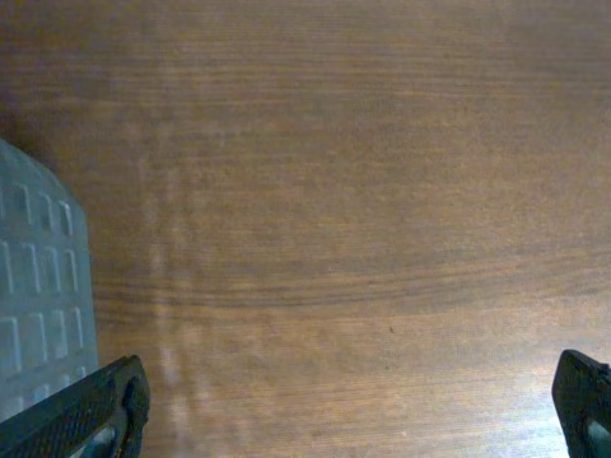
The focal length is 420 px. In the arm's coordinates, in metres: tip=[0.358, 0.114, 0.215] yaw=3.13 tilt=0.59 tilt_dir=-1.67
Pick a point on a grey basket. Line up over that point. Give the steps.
Grey basket: at (19, 323)
Where the gripper would land: (333, 312)
Offset right in the picture ≈ -0.165 m
Offset up in the picture ≈ -0.002 m
Picture right, in the arm's axes = (cos(yaw), sin(yaw)) = (cos(3.13), sin(3.13)) = (-1.000, 0.012)
Picture up, in the arm's axes = (-sin(yaw), cos(yaw)) = (-0.012, -1.000)
Move = offset right × picture right + offset up × picture up = -0.165 × (-1.000, 0.012) + (-0.002) × (-0.012, -1.000) = (0.165, 0.000) m
Goal = tip + move = (0.358, 0.114) + (0.165, 0.000) = (0.523, 0.114) m
Length of the move = √(0.165² + 0.000²) = 0.165 m
Lined up to begin with (within 0.02 m)? 0.165 ≥ 0.02, so no
